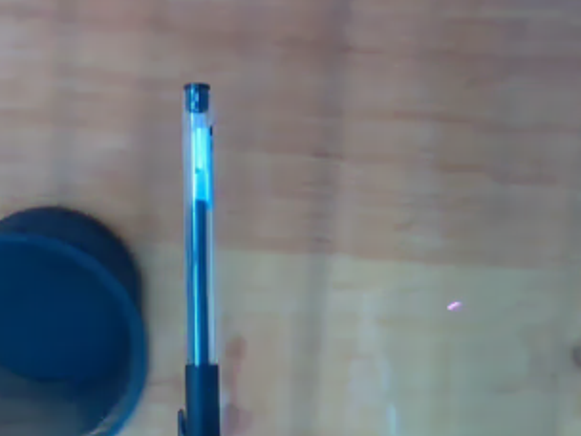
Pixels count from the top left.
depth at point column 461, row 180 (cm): 39.3
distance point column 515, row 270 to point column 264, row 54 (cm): 15.0
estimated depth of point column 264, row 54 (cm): 37.4
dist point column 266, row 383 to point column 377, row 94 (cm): 13.9
